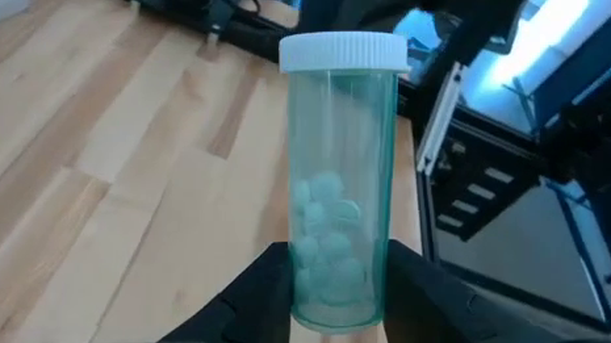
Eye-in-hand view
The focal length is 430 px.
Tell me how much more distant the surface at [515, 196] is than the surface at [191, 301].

Approximately 0.383m

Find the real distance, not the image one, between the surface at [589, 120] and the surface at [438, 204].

Approximately 0.254m

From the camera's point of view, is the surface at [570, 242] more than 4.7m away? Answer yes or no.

No

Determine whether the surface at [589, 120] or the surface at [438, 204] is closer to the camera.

The surface at [589, 120]

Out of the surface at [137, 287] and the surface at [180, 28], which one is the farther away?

The surface at [180, 28]

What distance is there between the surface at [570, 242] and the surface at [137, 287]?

Approximately 2.365m

